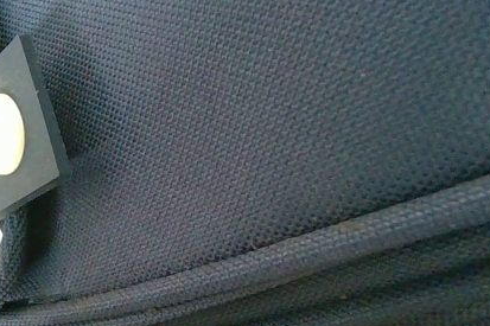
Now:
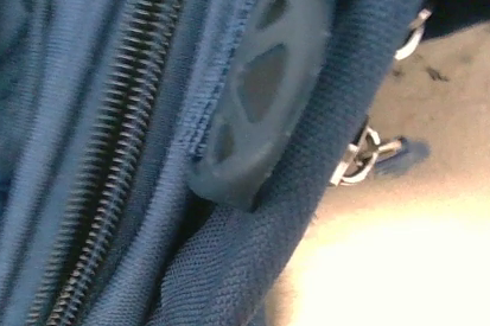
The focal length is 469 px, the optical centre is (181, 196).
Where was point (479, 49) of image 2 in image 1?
out of view
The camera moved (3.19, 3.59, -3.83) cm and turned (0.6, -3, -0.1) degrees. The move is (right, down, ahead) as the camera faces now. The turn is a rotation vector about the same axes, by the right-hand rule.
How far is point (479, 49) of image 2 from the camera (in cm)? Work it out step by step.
Match in image 1: out of view, so can't triangulate
Depth ~ 11.4 cm
